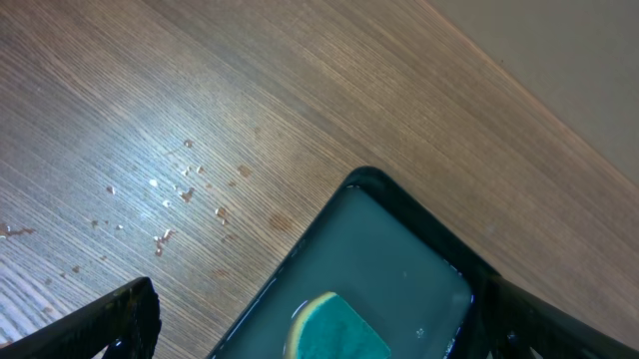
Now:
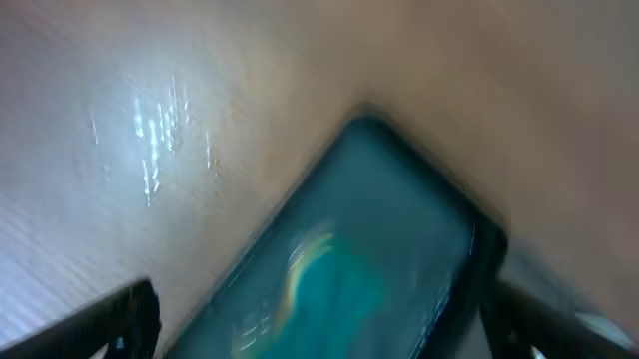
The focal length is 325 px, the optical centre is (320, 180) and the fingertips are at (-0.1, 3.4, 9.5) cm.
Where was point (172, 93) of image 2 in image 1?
[184, 145]
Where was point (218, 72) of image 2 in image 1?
[227, 127]
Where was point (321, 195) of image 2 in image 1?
[324, 248]
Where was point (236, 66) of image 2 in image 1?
[244, 121]
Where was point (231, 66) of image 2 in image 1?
[239, 121]
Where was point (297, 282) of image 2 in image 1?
[299, 335]
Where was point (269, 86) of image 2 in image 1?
[274, 141]
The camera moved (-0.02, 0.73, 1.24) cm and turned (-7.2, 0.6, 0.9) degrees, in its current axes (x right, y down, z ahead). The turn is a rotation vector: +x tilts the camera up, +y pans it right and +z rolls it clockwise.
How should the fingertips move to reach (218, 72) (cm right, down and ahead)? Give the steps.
Same point in image 1: (227, 127)
Lens distortion: small
Corrected for the turn = (227, 127) rotated by (7.2, -0.6, -0.9) degrees = (219, 85)
Shift in y = 85 − 72 = 13 px
Pixels from centre = 85 − 180 = -95 px
Depth = (focal length × move down − pixels from centre × move ahead) ÷ shift = (325 × 0.73 − (-95) × 1.24) ÷ 13 = (237.25 − (-117.8)) ÷ 13 = 355.05 ÷ 13 = 27.3 cm
Right of the camera = (x − centre x) × depth ÷ focal length = (218 − 320) × 27.3 ÷ 325 = -8.6 cm
Down from the camera = (y − centre y) × depth ÷ focal length = (72 − 180) × 27.3 ÷ 325 = -9.1 cm
From the fingertips = (right, down, depth) − fingertips = (-8.6, -9.1, 27.3) − (-0.1, 3.4, 9.5) = (-8.5, -12.5, 17.8) cm
Is that point where the fingertips would close? no
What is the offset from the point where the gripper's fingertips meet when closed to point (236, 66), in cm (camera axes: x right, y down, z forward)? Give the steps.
Same point in image 1: (244, 121)
Lens distortion: small
Corrected for the turn = (244, 121) rotated by (7.2, -0.6, -0.9) degrees = (237, 79)
Shift in y = 79 − 66 = 13 px
Pixels from centre = 79 − 180 = -101 px
Depth = (focal length × move down − pixels from centre × move ahead) ÷ shift = (325 × 0.73 − (-101) × 1.24) ÷ 13 = (237.25 − (-125.24)) ÷ 13 = 362.49 ÷ 13 = 27.9 cm
Right of the camera = (x − centre x) × depth ÷ focal length = (236 − 320) × 27.9 ÷ 325 = -7.2 cm
Down from the camera = (y − centre y) × depth ÷ focal length = (66 − 180) × 27.9 ÷ 325 = -9.8 cm
From the fingertips = (right, down, depth) − fingertips = (-7.2, -9.8, 27.9) − (-0.1, 3.4, 9.5) = (-7.1, -13.2, 18.4) cm
Is that point where the fingertips would close? no
